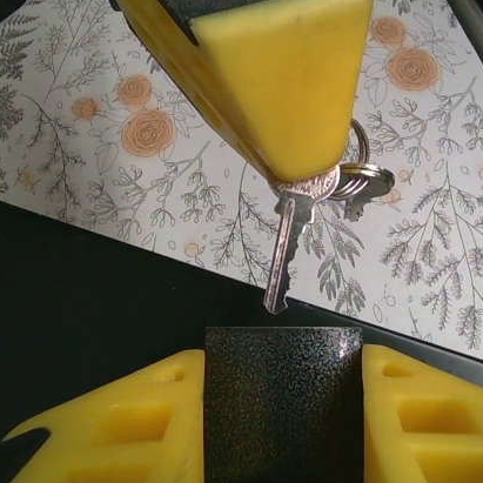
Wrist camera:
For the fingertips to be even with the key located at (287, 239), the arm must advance 0.6 in.
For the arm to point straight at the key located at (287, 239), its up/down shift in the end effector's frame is 0.9 in up.
